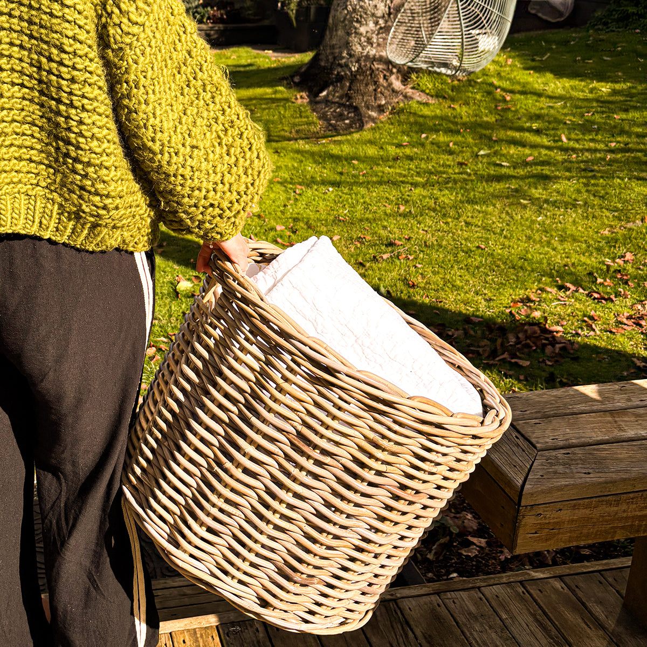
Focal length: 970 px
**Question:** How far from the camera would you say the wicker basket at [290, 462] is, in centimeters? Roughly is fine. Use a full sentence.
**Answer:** The z-distance from the camera to the wicker basket at [290, 462] is 143 cm.

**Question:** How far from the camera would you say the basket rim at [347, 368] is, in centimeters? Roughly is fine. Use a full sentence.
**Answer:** The z-distance from the camera to the basket rim at [347, 368] is 138 cm.

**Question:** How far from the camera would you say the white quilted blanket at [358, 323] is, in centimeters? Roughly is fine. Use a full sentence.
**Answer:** The z-distance from the camera to the white quilted blanket at [358, 323] is 156 cm.

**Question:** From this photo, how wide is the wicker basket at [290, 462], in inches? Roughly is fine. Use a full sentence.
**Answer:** The width across the wicker basket at [290, 462] works out to 20 in.

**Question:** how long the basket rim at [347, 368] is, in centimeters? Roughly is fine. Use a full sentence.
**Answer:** At full length, the basket rim at [347, 368] measures close to 49 cm.

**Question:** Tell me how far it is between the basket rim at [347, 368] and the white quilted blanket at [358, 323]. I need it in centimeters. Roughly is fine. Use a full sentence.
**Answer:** The actual distance between the basket rim at [347, 368] and the white quilted blanket at [358, 323] is close to 19 cm.

